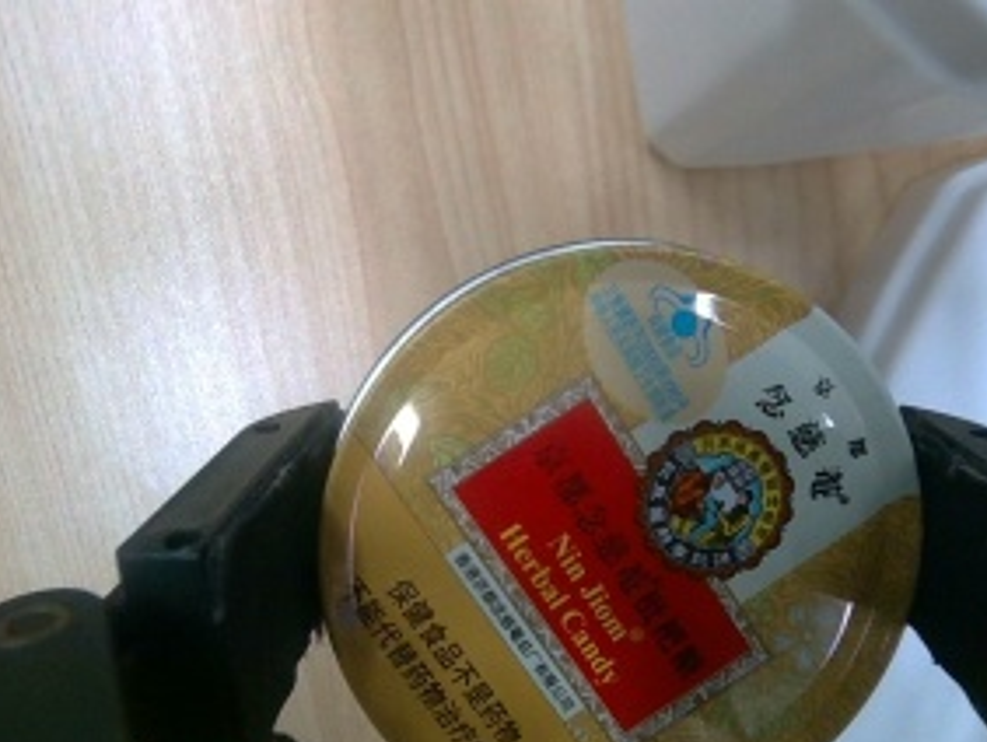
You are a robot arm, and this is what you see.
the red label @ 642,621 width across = 1.4 cm.
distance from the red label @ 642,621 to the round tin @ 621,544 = 0.9 cm.
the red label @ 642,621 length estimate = 3.4 cm.
